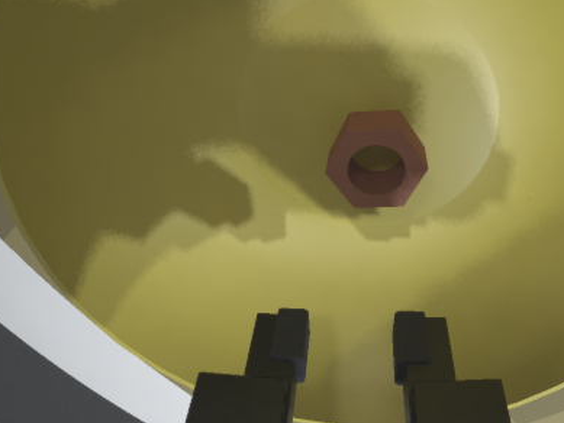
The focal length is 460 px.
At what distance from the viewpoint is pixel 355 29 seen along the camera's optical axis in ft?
0.384

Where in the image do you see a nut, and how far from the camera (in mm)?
(376,181), 138 mm

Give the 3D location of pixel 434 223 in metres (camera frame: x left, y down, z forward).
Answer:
(-0.052, 0.004, 0.150)

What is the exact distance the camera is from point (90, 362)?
26.5 centimetres

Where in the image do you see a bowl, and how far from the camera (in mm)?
(331, 3), 114 mm

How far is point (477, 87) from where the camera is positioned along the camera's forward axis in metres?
0.119

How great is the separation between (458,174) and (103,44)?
0.113m

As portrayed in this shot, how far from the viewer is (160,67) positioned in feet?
0.414

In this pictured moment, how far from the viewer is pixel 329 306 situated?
0.543ft

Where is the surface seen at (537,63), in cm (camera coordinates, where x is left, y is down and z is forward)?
(-7.0, -4.2, 10.9)

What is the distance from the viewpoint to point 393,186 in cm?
13.2

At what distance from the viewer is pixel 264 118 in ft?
0.455

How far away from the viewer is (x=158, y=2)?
0.363 ft
